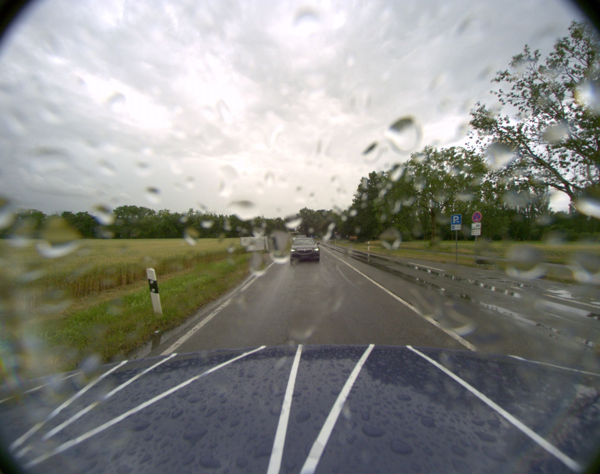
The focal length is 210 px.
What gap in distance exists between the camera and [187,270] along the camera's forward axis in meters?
12.4

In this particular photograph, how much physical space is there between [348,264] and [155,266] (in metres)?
10.0

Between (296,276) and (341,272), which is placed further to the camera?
(341,272)

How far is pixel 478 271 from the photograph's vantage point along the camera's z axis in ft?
33.8

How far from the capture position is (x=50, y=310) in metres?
5.98

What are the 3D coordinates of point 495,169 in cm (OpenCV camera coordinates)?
(1286, -461, 1395)

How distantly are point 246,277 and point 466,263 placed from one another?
13.7 meters

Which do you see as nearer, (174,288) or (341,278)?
(174,288)

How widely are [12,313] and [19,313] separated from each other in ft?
0.47

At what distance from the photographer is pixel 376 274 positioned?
8.93 m

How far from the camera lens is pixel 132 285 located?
8.78 metres

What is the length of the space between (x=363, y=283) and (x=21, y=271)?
37.5 feet

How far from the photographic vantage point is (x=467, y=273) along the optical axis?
9.55 m

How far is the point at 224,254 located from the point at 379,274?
1374 centimetres

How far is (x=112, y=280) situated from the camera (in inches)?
311

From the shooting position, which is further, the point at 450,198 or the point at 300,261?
the point at 450,198

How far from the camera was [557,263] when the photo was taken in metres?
12.9

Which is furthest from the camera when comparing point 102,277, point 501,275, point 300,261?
point 300,261

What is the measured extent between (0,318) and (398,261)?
52.7 ft

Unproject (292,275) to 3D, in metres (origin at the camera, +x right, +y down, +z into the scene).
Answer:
(-0.36, 1.55, 9.07)

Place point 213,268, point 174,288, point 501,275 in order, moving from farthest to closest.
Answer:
point 213,268 > point 501,275 > point 174,288

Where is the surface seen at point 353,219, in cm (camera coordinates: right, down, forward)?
(1341, -500, 5390)

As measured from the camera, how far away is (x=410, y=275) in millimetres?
8882
